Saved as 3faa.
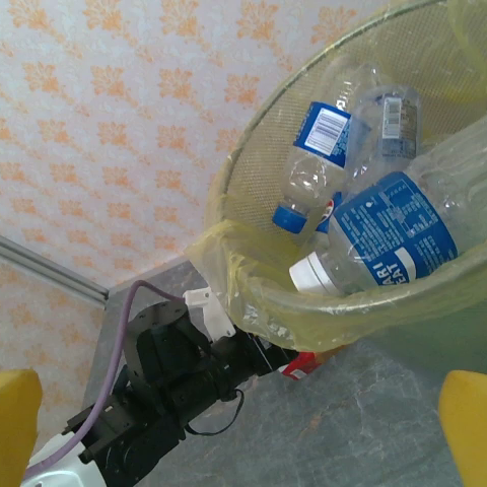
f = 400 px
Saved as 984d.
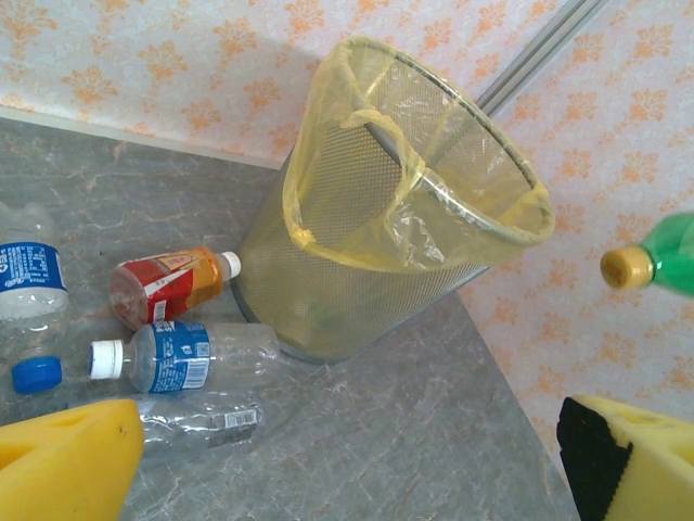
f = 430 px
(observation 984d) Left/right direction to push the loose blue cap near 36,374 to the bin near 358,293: right.
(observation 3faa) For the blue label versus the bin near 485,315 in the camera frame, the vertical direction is up.
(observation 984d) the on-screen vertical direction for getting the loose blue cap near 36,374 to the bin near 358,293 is up
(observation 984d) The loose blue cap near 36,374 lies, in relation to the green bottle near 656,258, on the left side of it in the image.
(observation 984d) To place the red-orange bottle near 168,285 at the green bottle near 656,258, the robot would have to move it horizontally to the right in the image.
